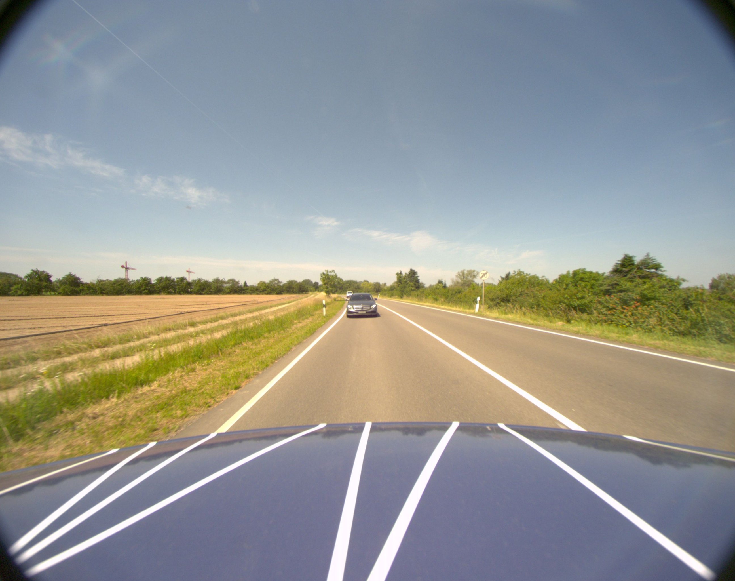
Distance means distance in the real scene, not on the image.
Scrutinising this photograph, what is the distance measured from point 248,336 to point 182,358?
9.80ft

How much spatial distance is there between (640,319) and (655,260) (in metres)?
48.7

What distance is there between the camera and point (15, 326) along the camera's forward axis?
13.6 meters

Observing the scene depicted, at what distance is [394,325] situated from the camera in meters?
12.6

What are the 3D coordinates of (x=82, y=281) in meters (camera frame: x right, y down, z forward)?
(-81.65, -3.41, 73.53)

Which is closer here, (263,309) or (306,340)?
(306,340)

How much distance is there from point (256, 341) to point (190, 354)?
2.69 meters

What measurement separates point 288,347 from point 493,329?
7.77m

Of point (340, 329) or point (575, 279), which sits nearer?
point (340, 329)

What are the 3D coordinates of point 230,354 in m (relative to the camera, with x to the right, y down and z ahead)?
(-3.96, 1.75, 7.40)

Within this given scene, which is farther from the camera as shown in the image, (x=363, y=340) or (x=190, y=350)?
(x=363, y=340)

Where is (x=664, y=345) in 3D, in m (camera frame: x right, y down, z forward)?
(8.79, 1.53, 7.68)

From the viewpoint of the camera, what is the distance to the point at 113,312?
21.7 meters

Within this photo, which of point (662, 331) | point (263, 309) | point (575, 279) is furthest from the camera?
point (575, 279)

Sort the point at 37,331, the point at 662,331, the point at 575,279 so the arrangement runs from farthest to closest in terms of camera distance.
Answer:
the point at 575,279 > the point at 37,331 > the point at 662,331

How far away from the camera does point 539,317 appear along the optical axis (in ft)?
44.4

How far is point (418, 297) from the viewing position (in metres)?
40.8

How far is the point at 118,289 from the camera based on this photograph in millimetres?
75654

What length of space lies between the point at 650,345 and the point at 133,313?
29.7 m

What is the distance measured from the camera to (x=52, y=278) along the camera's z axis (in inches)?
2727

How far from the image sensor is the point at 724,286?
24.0 feet

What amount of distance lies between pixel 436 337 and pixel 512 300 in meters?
11.6

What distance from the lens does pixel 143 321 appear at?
14.8 metres
